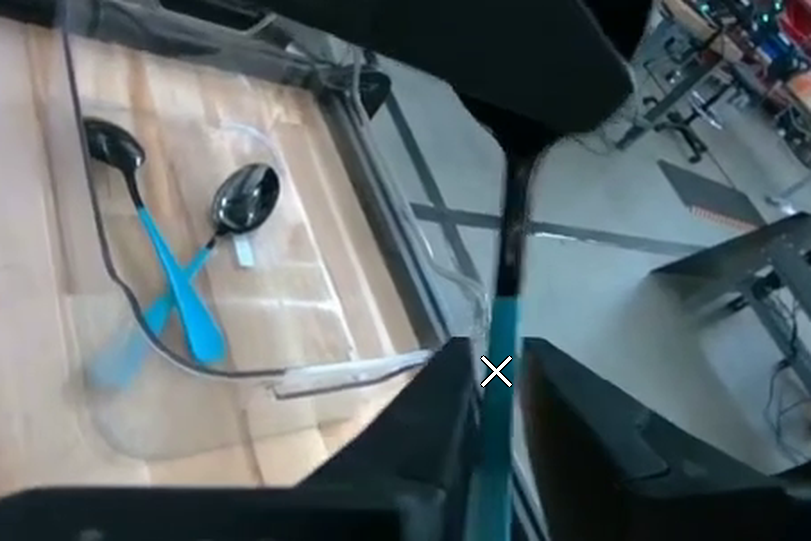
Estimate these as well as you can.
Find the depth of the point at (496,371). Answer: 0.096 metres
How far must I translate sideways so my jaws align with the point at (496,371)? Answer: left 0.003 metres
